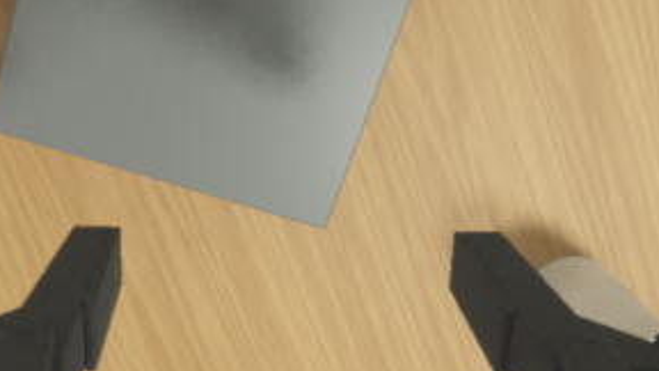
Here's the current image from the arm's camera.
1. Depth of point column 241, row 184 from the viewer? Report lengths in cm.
22.2 centimeters
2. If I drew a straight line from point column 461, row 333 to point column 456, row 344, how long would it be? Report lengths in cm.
0.5 centimeters
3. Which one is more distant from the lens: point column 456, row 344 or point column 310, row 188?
point column 456, row 344
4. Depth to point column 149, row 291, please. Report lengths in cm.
27.5 centimeters
